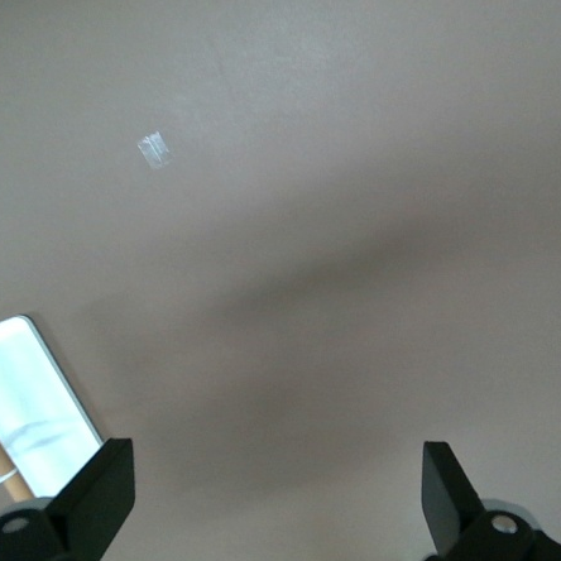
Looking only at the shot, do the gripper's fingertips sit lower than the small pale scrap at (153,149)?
yes
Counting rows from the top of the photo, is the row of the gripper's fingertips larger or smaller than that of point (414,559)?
smaller
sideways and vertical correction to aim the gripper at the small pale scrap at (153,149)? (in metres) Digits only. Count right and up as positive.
(-0.142, +0.146)
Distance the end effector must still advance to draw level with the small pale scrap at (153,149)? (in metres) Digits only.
0.319
